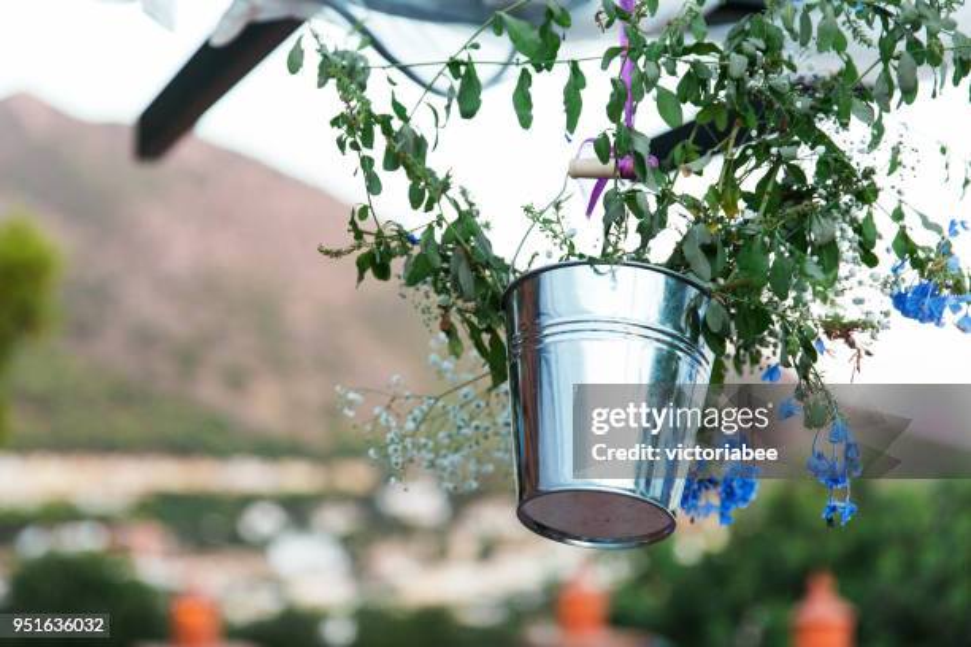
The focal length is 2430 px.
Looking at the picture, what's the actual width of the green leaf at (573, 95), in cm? 1.4
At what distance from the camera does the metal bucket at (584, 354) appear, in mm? 1738
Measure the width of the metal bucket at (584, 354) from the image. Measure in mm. 136
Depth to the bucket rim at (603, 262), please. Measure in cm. 175.0
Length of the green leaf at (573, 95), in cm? 5.1
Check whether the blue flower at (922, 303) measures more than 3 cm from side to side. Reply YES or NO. YES
